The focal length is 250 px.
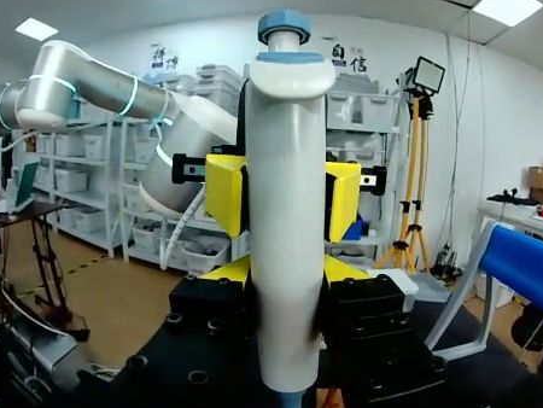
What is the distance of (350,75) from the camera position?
209.9 centimetres

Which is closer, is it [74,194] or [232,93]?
[232,93]

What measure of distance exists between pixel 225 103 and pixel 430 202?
214.0cm

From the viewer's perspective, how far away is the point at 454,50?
185.8 cm

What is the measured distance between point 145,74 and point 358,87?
2.37m

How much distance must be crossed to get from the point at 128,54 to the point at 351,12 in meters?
2.68

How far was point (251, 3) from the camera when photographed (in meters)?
1.93

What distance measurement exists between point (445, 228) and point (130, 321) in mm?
2875

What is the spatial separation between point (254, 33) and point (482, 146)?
2759 mm

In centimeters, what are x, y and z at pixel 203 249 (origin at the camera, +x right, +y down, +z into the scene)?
(-58.8, 40.2, 213.6)

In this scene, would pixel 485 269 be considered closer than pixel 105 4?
Yes

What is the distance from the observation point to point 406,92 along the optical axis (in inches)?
60.62

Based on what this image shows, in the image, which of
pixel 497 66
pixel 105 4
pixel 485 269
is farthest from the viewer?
pixel 497 66

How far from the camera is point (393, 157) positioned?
1927mm

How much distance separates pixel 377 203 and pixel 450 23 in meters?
2.08

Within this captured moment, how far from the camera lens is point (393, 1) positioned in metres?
1.58

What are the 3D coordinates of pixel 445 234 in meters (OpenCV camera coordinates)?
(1.797, 0.393, 2.203)

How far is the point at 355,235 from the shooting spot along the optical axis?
176.7 cm

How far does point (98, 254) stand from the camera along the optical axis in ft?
7.22

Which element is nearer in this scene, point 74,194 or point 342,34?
point 342,34

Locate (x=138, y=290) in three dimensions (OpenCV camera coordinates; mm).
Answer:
(-1060, 722, 1759)

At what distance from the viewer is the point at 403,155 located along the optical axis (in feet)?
5.28

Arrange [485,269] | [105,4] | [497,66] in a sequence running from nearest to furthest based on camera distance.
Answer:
[485,269]
[105,4]
[497,66]
